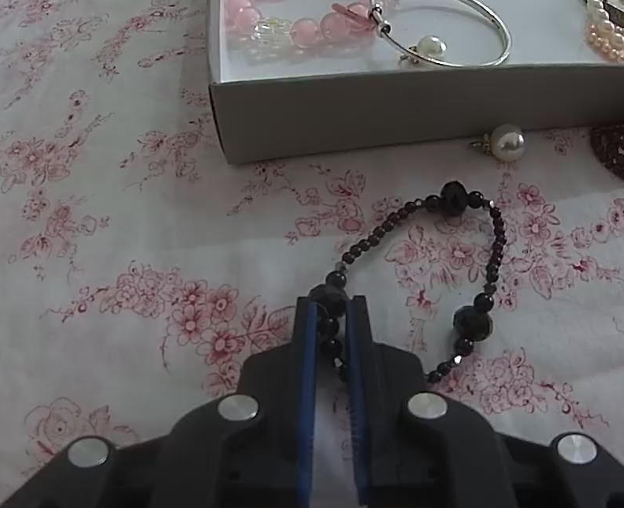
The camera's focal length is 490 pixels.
What depth does the camera see the surface at [434, 345] at? -> 127 mm
In this picture, how far from the camera is the surface at [35, 401]? -> 118 mm
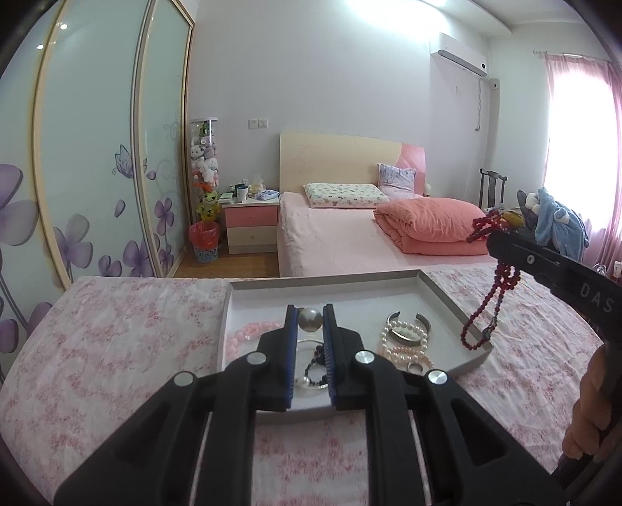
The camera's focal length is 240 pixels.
What depth does the camera see the surface at [441, 132] at? -> 2126 mm
In this picture, how far from the camera is the surface at [191, 80]? -> 1541 mm
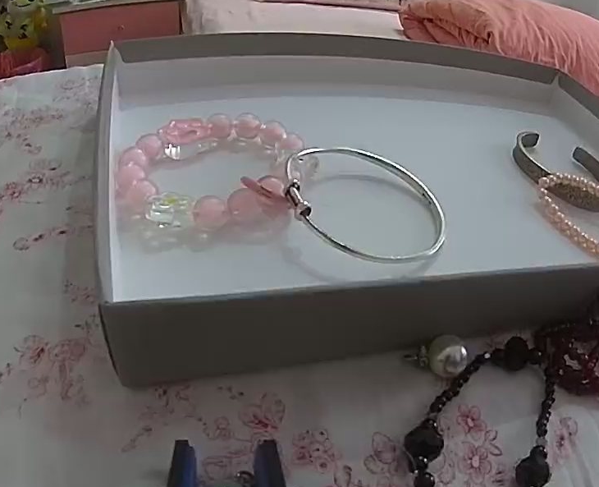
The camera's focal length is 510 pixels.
What depth does the camera see the surface at [563, 28] at? -> 1103 mm
In this picture, how far from the camera is the surface at [77, 485]? -> 108 mm
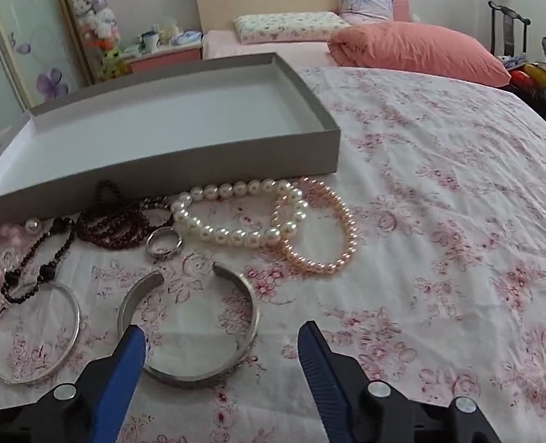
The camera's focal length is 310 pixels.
What depth does the camera see the surface at [86, 116] at? -> 315 mm
In this picture, how far from the camera is the surface at [92, 324]? -> 135 mm
